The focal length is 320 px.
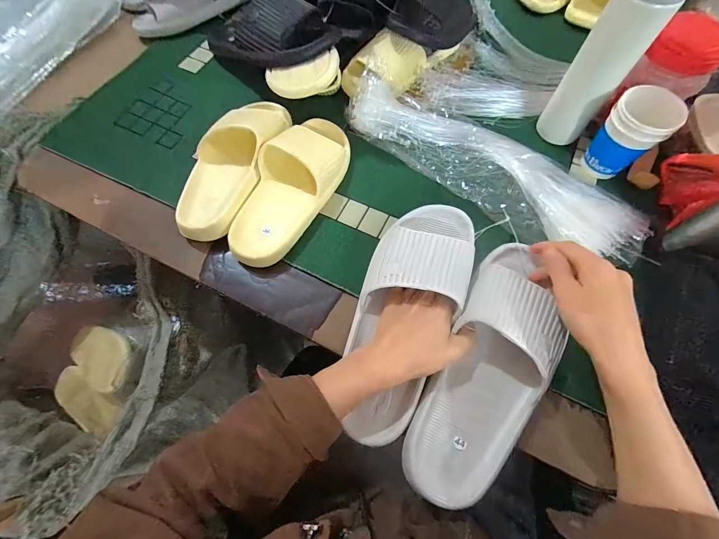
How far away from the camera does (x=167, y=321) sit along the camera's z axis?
22.73 inches

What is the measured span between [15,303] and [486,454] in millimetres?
927

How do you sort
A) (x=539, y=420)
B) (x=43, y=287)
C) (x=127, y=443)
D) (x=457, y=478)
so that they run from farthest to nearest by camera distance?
1. (x=43, y=287)
2. (x=127, y=443)
3. (x=539, y=420)
4. (x=457, y=478)

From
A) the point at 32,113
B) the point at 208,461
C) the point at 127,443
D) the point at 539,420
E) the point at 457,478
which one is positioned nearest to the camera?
the point at 208,461

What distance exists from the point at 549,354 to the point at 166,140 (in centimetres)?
61.8

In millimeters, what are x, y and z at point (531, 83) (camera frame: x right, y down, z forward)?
(294, -317, 549)

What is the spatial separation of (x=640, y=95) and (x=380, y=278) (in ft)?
1.274

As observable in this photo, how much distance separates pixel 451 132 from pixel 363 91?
139 mm

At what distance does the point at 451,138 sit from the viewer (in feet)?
1.524

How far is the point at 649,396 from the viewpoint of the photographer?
0.245m

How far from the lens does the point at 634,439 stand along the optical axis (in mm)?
245

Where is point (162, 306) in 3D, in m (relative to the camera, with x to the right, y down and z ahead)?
(-0.350, 0.065, 0.572)

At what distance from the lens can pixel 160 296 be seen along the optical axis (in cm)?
56.8

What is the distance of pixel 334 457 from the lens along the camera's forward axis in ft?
1.243

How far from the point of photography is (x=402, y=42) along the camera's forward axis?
0.512 metres

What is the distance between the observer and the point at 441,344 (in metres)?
0.319

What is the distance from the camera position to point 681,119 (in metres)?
0.375

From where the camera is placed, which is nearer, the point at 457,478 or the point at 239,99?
the point at 457,478

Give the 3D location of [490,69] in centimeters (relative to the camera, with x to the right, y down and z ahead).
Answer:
(22.5, -34.3, 55.2)

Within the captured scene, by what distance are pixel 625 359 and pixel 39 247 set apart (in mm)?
956

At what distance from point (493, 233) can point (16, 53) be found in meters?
0.830

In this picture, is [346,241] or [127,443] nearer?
[346,241]

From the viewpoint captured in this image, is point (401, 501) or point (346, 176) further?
point (346, 176)
